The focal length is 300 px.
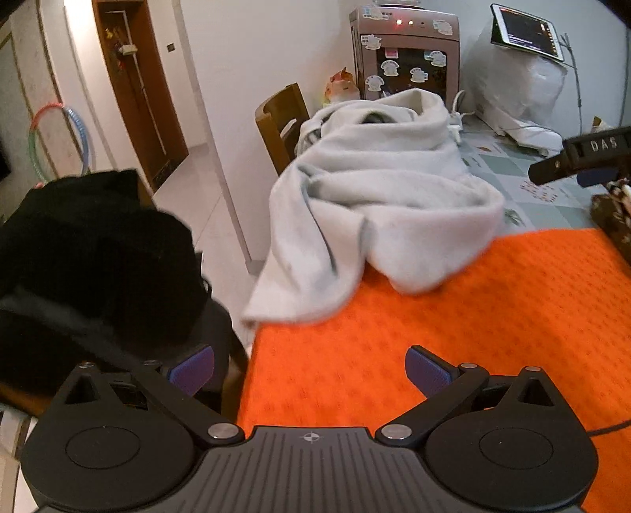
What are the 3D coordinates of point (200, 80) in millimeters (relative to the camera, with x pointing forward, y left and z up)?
(825, 393, 689)

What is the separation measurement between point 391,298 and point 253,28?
3.082 feet

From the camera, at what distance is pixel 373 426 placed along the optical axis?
22.8 centimetres

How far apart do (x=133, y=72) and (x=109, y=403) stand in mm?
3444

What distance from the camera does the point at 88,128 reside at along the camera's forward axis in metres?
1.642

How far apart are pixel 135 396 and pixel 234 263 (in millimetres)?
1559

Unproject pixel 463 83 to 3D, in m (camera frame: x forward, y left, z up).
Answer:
(0.747, -0.512, 0.650)

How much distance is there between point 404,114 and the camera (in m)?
0.430

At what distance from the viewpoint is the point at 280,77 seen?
820mm

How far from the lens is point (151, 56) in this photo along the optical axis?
2.123 meters

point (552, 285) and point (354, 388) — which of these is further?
point (552, 285)

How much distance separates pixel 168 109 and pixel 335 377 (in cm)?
346.8

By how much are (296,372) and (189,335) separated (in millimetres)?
234

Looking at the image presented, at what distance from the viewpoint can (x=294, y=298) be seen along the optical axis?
1.017 ft

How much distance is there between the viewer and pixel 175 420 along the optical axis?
64 mm

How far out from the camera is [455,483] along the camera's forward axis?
4.1 centimetres

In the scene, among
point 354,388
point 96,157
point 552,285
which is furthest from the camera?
point 96,157

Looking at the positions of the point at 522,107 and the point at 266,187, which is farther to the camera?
the point at 266,187

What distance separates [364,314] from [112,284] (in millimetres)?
296

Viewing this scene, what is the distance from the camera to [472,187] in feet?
1.231

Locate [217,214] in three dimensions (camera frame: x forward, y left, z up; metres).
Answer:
(1.975, 0.664, 0.432)

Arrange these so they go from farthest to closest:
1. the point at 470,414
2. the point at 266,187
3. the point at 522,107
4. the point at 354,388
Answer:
the point at 266,187 > the point at 522,107 > the point at 354,388 > the point at 470,414

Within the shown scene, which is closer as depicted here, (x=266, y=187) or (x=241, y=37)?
(x=241, y=37)
